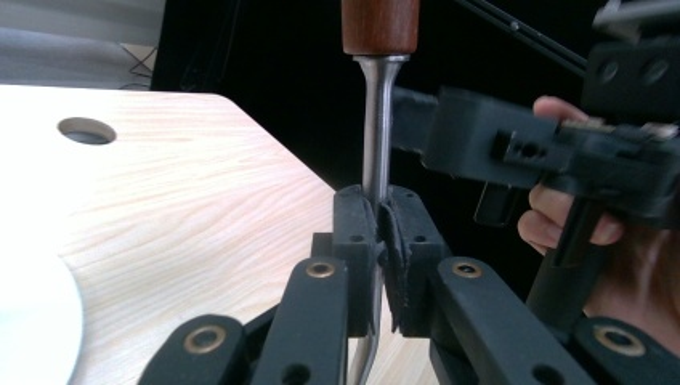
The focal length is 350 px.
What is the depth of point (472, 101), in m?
0.10
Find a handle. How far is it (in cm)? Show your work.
Position in the image: (379, 20)
Endpoints: (342, 28), (417, 28)
Span in the image = 417 - 342 = 75 px
Real span ≈ 1.9 cm
Distance from the camera = focal length · real span / span in the image = 350 · 1.9 / 75 = 8.9 cm
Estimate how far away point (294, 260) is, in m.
0.36
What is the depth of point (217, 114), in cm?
51.7
